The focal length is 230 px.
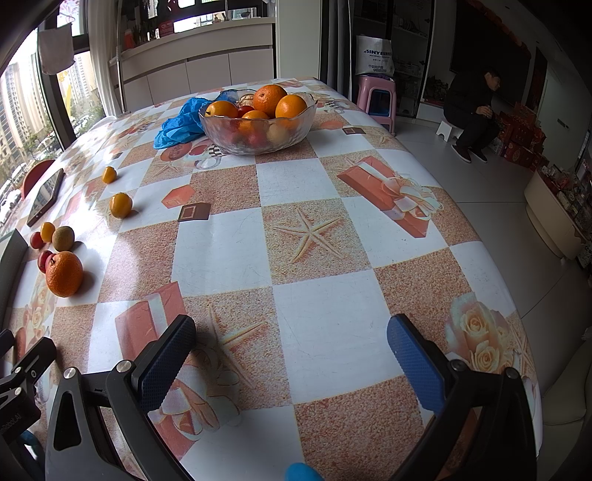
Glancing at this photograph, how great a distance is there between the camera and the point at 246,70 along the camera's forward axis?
1137mm

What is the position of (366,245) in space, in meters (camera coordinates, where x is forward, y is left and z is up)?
(0.150, -0.050, 0.005)

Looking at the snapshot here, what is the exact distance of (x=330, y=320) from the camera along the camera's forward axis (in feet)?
0.393

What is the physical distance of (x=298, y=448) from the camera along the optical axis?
7.8 centimetres

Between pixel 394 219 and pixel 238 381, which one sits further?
pixel 394 219

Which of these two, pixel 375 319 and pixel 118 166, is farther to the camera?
pixel 118 166

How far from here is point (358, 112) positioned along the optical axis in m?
0.300

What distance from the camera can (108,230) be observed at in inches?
6.36

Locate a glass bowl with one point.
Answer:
[259,142]

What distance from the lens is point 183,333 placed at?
0.096 meters

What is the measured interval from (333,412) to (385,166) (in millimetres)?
212

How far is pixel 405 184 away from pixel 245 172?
15.0 centimetres

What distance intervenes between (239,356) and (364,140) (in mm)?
252

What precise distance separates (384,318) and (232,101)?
0.295 metres

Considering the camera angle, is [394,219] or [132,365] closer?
[132,365]

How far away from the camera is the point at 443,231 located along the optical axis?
152mm

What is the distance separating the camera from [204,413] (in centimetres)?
8.7

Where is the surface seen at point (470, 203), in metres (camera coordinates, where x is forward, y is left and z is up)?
(1.048, -1.082, 0.297)
